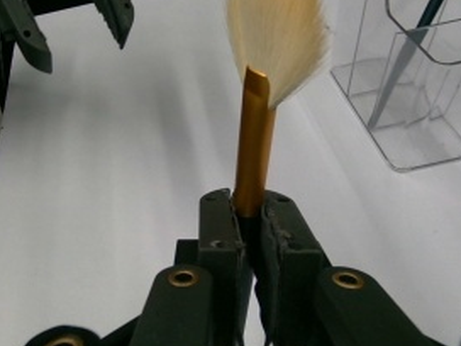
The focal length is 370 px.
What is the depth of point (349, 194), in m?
0.25
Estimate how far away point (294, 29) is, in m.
0.08
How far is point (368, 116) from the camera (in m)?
0.27
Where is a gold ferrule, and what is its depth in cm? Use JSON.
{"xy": [258, 114], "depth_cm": 8.3}
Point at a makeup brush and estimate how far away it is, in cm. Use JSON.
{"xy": [275, 21], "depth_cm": 7.8}
